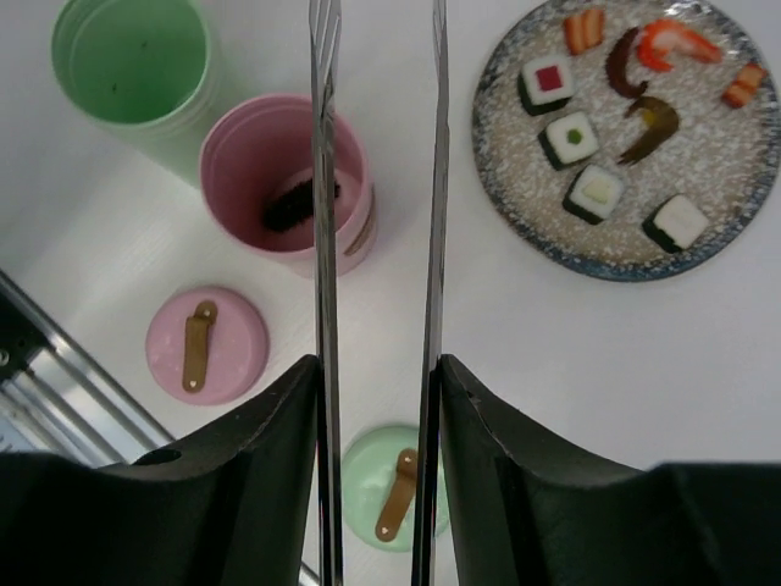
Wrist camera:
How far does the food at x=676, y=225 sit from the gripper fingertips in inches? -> Around 14.6 inches.
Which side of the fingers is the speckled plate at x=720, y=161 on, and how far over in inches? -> 12.1 inches right.
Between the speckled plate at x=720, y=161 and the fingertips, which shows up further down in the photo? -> The fingertips.
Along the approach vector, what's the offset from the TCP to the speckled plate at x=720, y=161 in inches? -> Around 11.5 inches.
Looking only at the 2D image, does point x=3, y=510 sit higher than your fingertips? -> No.
